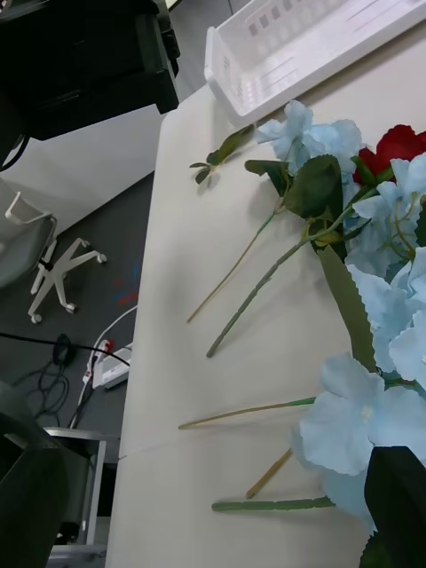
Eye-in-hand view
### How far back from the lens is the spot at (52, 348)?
Roughly 2.1 m.

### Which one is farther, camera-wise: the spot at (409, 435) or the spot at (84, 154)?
The spot at (84, 154).

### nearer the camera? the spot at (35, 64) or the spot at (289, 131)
The spot at (35, 64).

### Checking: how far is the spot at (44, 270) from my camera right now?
Roughly 2.5 m.

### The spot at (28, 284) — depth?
Roughly 2.9 m.

